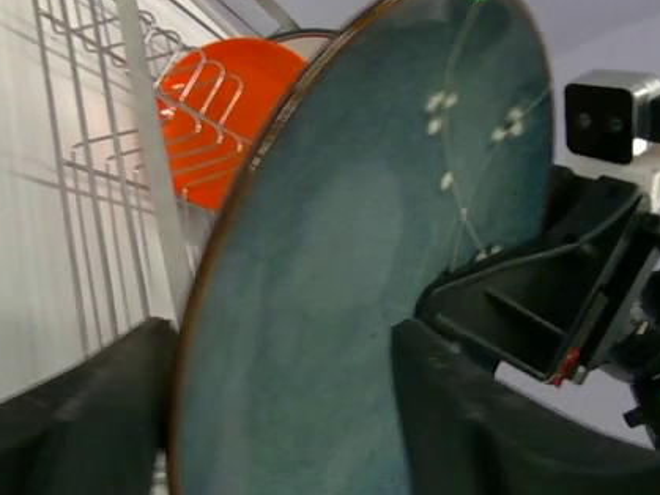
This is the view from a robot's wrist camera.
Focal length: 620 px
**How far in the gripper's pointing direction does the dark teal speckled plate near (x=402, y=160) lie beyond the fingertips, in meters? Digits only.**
0.071

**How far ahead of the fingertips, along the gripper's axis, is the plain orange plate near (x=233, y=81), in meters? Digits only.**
0.353

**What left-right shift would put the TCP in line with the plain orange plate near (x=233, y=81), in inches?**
left by 2.1

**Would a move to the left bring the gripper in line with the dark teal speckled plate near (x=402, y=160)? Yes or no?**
no

